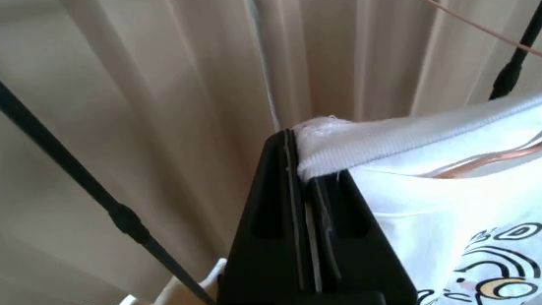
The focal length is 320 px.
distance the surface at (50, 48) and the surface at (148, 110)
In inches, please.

7.5 in.

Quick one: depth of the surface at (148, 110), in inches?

24.9 in.

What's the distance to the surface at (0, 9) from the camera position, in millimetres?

418 mm.

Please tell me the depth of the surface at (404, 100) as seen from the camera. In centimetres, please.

85.5 cm.

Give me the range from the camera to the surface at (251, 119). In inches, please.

29.9 in.

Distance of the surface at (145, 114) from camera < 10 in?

No.

